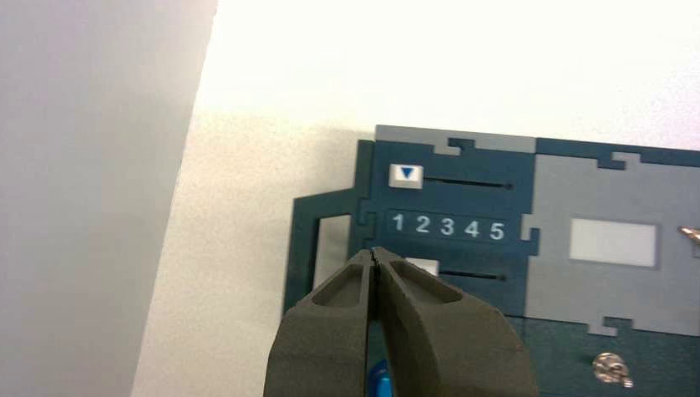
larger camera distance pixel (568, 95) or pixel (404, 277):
pixel (568, 95)
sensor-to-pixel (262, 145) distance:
32.7 cm
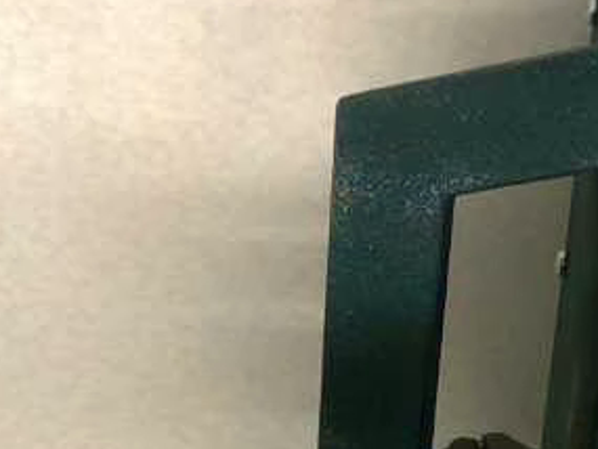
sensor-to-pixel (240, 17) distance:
19.2 cm
